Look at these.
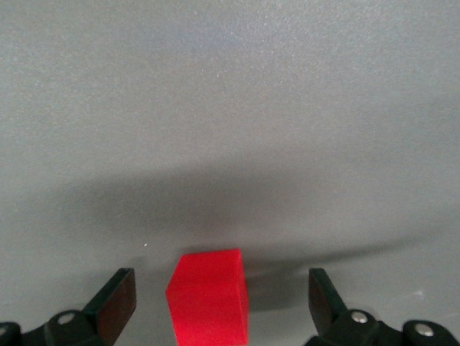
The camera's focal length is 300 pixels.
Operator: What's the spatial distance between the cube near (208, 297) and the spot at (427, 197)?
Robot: 5.1 inches
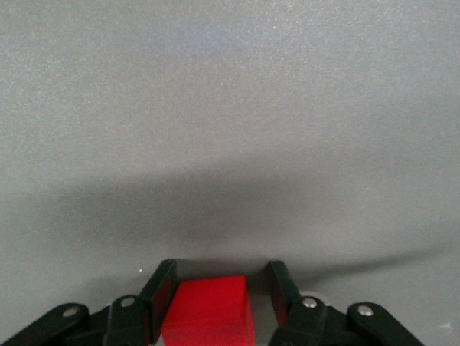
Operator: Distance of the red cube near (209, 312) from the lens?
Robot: 4.9 inches
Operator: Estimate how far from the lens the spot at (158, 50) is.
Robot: 5.3 inches
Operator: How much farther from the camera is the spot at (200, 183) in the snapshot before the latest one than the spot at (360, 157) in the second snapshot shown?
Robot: 0.9 inches
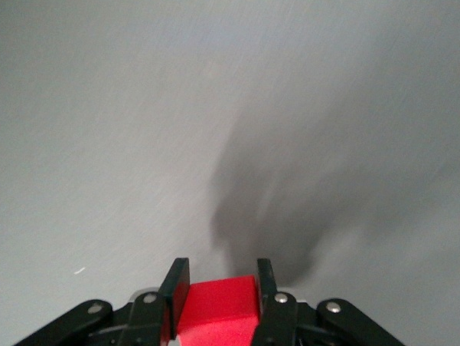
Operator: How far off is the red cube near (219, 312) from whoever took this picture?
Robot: 5.0 inches
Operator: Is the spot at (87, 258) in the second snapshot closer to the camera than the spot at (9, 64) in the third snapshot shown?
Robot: Yes
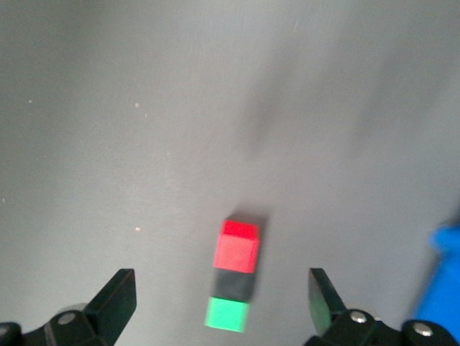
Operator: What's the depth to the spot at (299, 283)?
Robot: 12.6 inches
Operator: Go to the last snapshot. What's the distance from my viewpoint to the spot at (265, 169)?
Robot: 11.6 inches
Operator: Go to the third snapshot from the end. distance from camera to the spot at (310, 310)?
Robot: 4.2 inches
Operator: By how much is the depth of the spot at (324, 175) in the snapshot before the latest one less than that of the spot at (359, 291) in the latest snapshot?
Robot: 5.9 inches
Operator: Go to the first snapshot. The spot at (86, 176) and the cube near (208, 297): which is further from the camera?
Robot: The spot at (86, 176)
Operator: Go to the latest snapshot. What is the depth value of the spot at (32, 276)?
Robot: 13.2 inches
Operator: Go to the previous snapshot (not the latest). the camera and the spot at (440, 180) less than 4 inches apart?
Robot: No
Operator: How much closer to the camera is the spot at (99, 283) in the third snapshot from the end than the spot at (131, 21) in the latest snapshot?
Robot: 4.8 inches
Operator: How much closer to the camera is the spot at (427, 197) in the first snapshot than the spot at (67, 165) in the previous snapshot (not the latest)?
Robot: 1.1 inches
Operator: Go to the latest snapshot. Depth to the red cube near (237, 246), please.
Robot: 11.1 inches
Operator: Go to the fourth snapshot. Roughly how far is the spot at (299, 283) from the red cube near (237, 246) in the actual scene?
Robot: 3.6 inches
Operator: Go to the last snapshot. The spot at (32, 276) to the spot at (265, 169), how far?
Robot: 11.3 inches
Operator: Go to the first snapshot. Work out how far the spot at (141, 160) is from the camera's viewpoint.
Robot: 6.3 inches
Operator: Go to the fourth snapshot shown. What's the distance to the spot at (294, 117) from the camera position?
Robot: 11.2 inches
